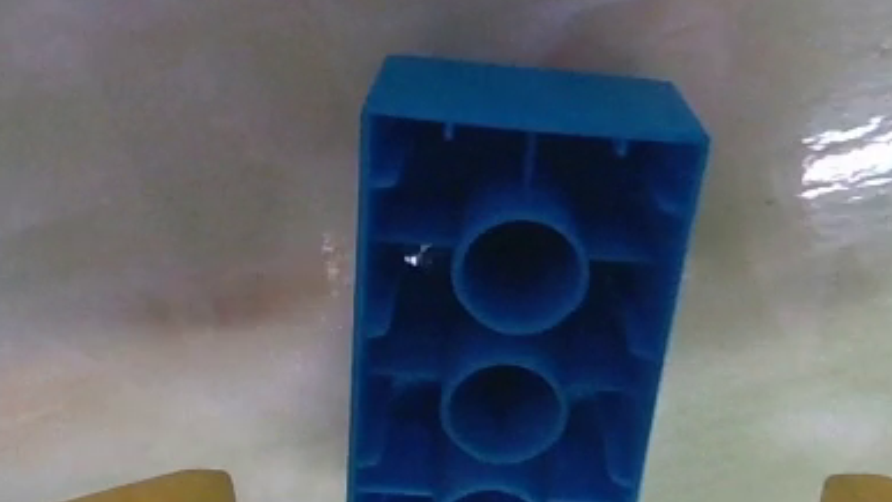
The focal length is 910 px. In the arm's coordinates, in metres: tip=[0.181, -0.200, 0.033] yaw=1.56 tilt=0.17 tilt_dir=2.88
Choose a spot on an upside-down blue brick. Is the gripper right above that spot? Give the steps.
Upside-down blue brick: pixel (518, 364)
Spot straight below the gripper: (525, 447)
Gap right in the image ≈ -0.001 m
Gap up in the image ≈ 0.011 m
Image right, in the arm's axes = (cos(yaw), sin(yaw)) = (cos(1.56), sin(1.56)) = (0.011, 1.000)
Image up, in the arm's axes = (-sin(yaw), cos(yaw)) = (-1.000, 0.011)
Move = gap right · image right + gap up · image up = -0.001 · (0.011, 1.000) + 0.011 · (-1.000, 0.011) = (-0.011, -0.001) m
Goal = tip + move = (0.181, -0.200) + (-0.011, -0.001) = (0.170, -0.201) m
Length of the move = √((-0.011)² + (-0.001)²) = 0.011 m
Lined up (within 0.02 m)? 0.011 < 0.02, so yes
